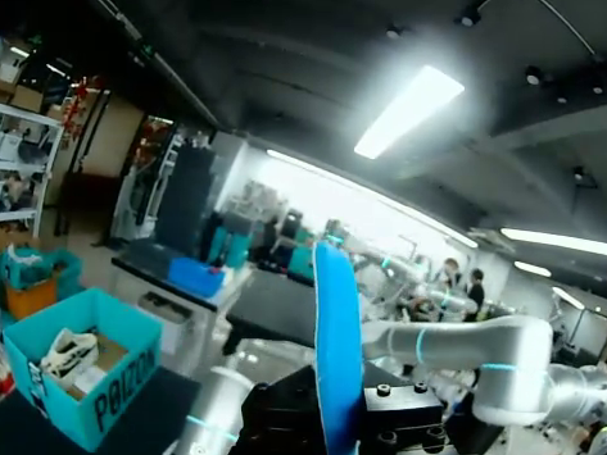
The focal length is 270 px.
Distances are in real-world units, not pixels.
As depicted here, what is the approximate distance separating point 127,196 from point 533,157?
5.88 m

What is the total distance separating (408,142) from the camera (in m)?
3.56

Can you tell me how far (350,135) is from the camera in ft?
14.25

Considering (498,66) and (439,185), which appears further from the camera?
(439,185)

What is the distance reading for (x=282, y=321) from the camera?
149.5 centimetres

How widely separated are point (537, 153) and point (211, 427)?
3548mm

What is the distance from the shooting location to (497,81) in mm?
1697

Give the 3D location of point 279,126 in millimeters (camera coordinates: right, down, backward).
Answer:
(-514, -1983, -5048)

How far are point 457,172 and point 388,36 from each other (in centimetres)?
260.2

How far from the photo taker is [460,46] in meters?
1.62

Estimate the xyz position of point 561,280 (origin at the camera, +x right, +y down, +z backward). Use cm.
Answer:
(590.6, 98.4, -406.1)

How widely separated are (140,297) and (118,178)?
3482 mm

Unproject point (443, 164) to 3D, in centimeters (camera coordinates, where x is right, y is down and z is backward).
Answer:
(195.2, -96.0, -345.3)

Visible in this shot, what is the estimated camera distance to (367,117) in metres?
3.54

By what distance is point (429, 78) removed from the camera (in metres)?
1.44

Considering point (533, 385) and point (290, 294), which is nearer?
point (533, 385)

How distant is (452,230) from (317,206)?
103.44 inches

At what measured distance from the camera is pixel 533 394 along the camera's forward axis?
0.24 metres

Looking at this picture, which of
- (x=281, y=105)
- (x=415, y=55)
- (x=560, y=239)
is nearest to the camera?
(x=415, y=55)

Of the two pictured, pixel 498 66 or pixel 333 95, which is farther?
pixel 333 95

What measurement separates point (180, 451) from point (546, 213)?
4718 millimetres

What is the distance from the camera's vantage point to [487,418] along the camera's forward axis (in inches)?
10.40

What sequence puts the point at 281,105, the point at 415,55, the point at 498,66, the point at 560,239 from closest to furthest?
the point at 498,66, the point at 415,55, the point at 560,239, the point at 281,105
